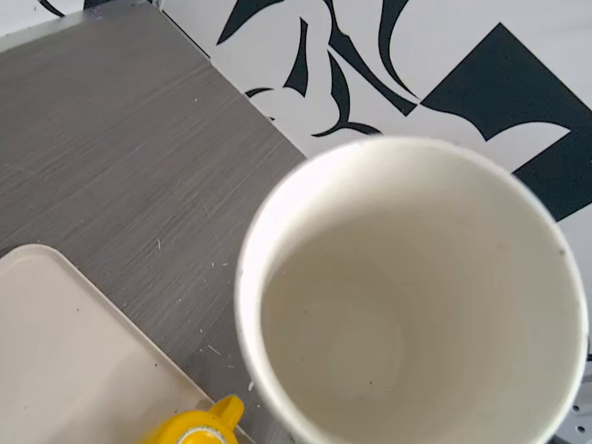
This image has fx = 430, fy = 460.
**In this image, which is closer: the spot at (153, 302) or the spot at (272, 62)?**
The spot at (153, 302).

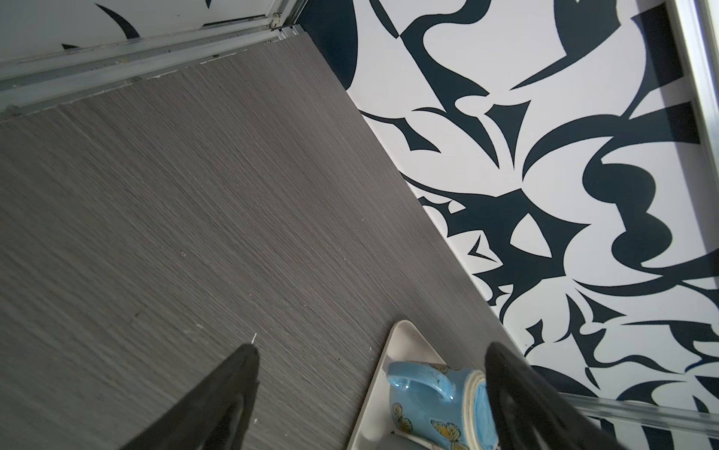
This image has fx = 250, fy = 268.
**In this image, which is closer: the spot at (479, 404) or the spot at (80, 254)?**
The spot at (80, 254).

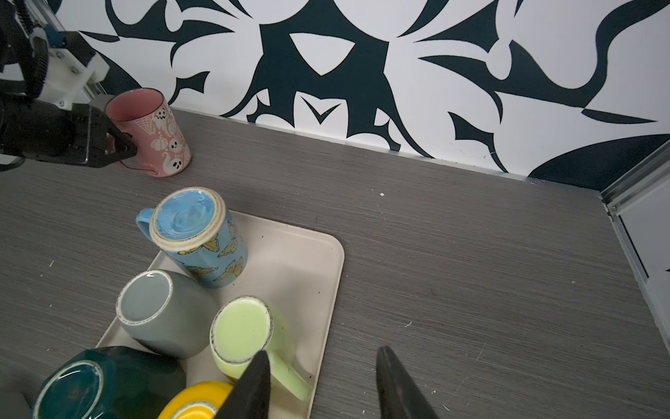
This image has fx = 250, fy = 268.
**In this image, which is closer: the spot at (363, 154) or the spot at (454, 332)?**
The spot at (454, 332).

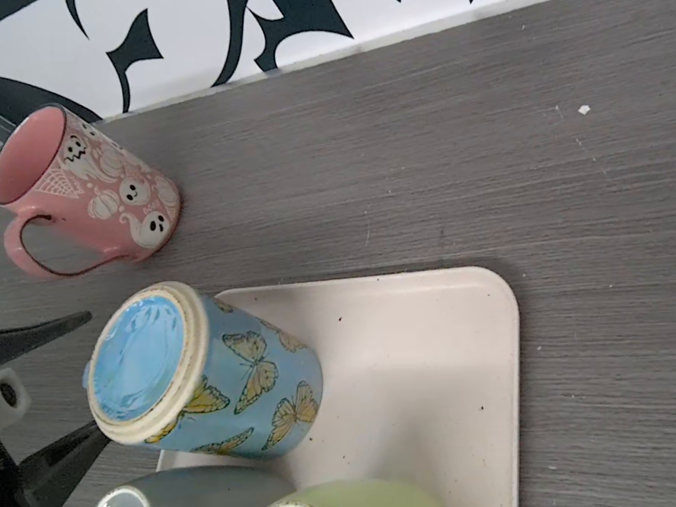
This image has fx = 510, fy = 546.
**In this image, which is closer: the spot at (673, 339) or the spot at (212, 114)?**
The spot at (673, 339).

